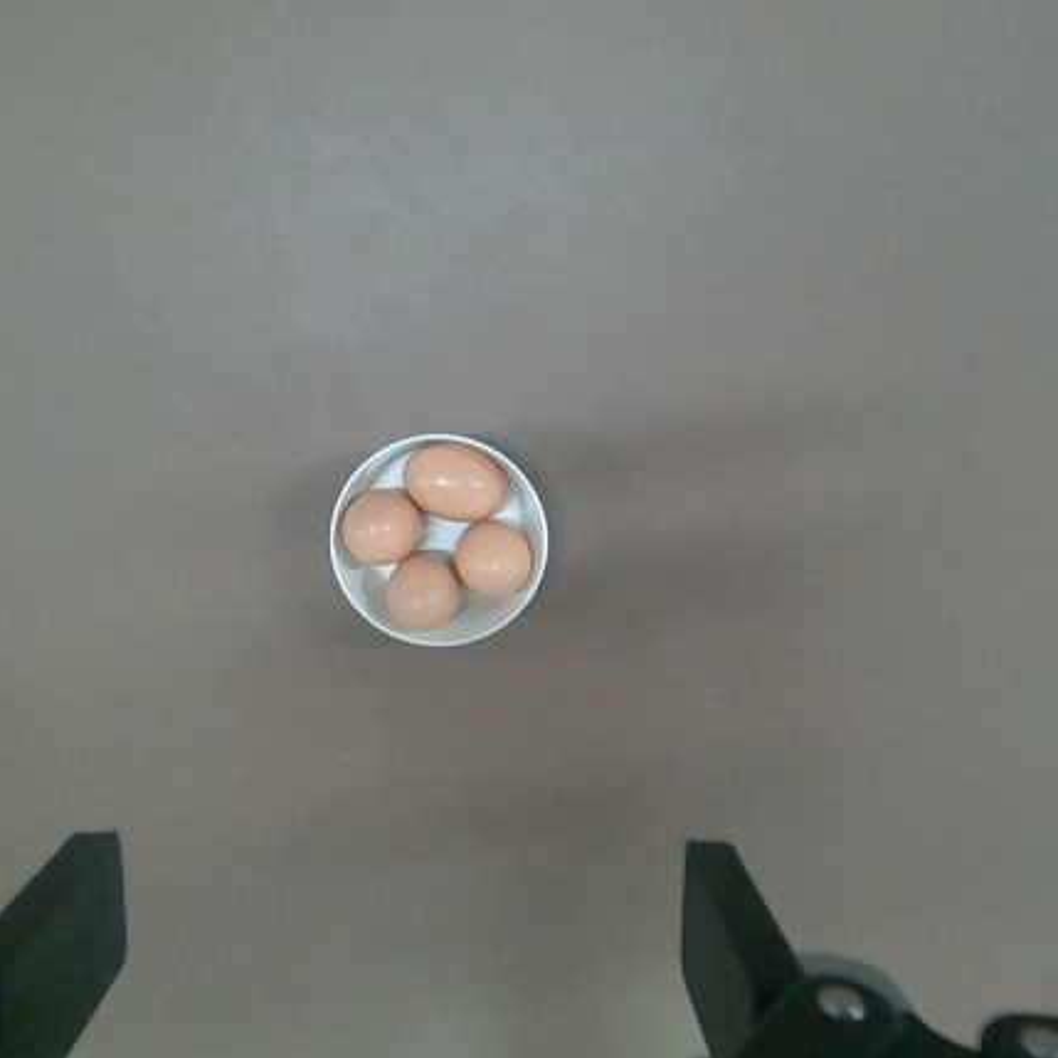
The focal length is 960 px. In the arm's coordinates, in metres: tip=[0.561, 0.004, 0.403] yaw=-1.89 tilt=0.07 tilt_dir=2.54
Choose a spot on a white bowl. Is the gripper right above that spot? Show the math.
White bowl: pixel (482, 615)
Going straight down, the gripper lands at: (460, 503)
Gap right in the picture ~ 0.011 m
Gap up in the picture ~ -0.066 m
Picture right, in the arm's axes = (cos(yaw), sin(yaw)) = (cos(-1.89), sin(-1.89)) = (-0.314, -0.949)
Picture up, in the arm's axes = (-sin(yaw), cos(yaw)) = (0.949, -0.314)
Move = gap right * picture right + gap up * picture up = 0.011 * (-0.314, -0.949) + (-0.066) * (0.949, -0.314) = (-0.066, 0.010) m
New position = tip + move = (0.561, 0.004) + (-0.066, 0.010) = (0.495, 0.014) m
Distance to move = sqrt((-0.066)**2 + 0.010**2) = 0.067 m
Lined up (within 0.02 m)? 0.067 >= 0.02, so no
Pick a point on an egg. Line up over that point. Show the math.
Egg: pixel (383, 524)
Going straight down, the gripper lands at: (460, 503)
Gap right in the picture ~ -0.041 m
Gap up in the picture ~ -0.009 m
Picture right, in the arm's axes = (cos(yaw), sin(yaw)) = (cos(-1.89), sin(-1.89)) = (-0.314, -0.949)
Picture up, in the arm's axes = (-sin(yaw), cos(yaw)) = (0.949, -0.314)
Move = gap right * picture right + gap up * picture up = -0.041 * (-0.314, -0.949) + (-0.009) * (0.949, -0.314) = (0.004, 0.042) m
New position = tip + move = (0.561, 0.004) + (0.004, 0.042) = (0.565, 0.046) m
Distance to move = sqrt(0.004**2 + 0.042**2) = 0.042 m
Lined up before moving (within 0.02 m)? 0.042 >= 0.02, so no
